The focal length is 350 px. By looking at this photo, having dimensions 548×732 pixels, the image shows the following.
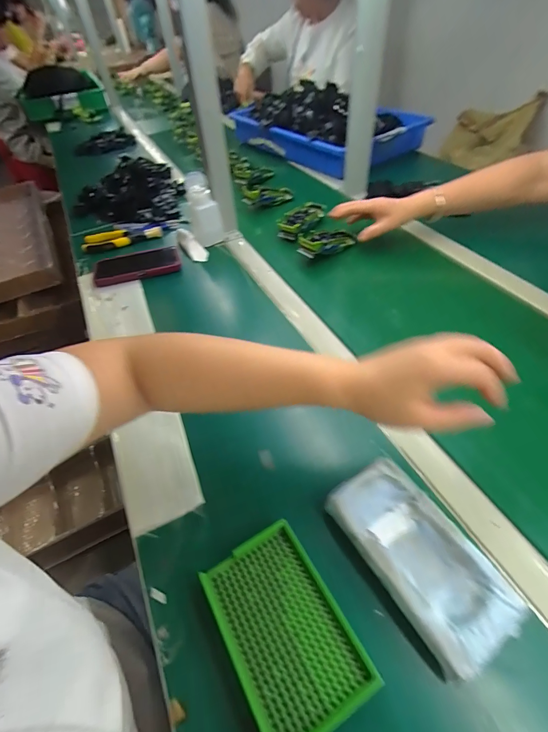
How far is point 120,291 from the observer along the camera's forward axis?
25.08 inches

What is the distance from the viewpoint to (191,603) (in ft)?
1.03

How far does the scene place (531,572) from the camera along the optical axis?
0.32m

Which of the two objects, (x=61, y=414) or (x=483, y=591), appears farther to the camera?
(x=483, y=591)

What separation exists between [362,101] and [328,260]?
337 mm

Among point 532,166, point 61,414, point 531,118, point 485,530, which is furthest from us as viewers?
point 531,118

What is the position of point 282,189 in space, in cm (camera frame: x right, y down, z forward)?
(2.2, -45.7, 89.9)

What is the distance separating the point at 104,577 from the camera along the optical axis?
499mm

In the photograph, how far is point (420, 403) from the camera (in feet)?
0.92

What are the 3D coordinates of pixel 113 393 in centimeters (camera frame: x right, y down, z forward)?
(-14.9, 2.5, 32.1)

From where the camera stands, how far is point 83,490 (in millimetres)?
677

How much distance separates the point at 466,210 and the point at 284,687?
0.75 metres

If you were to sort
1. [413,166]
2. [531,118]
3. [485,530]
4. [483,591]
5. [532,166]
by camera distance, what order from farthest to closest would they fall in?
[531,118] > [413,166] > [532,166] > [485,530] > [483,591]

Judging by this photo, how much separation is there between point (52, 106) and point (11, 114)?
0.41m

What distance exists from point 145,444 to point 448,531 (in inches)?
12.95

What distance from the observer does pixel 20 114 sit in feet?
5.00

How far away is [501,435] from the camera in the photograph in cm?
55.4

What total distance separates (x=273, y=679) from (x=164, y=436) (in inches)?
9.89

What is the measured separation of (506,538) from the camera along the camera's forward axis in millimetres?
333

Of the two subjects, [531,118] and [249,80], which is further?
[249,80]

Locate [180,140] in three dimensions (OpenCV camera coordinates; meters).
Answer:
(-0.313, -0.757, 1.165)

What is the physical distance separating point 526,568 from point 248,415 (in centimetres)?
31.9

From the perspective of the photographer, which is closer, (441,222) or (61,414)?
(61,414)
